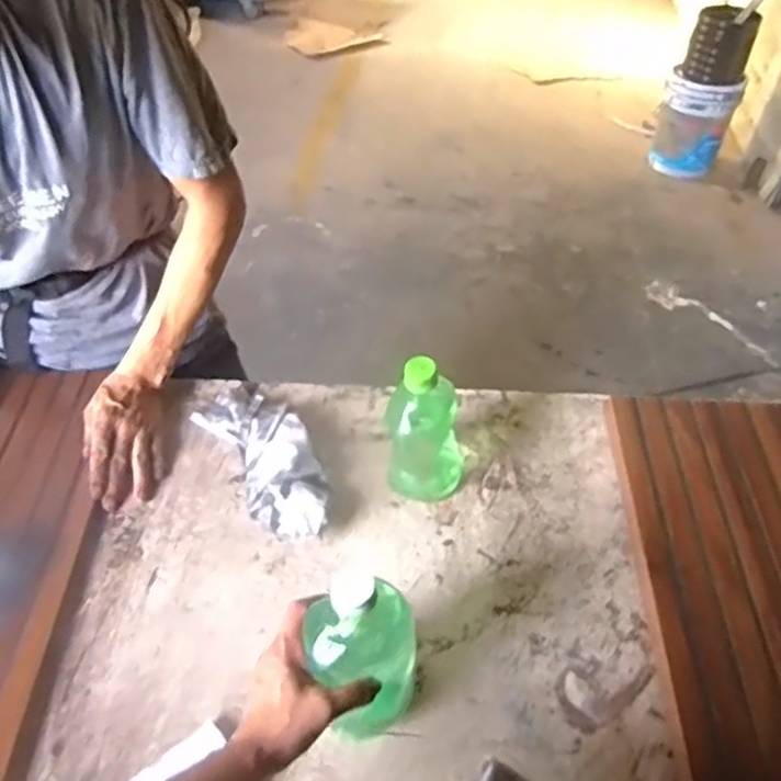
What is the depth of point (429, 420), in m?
0.69
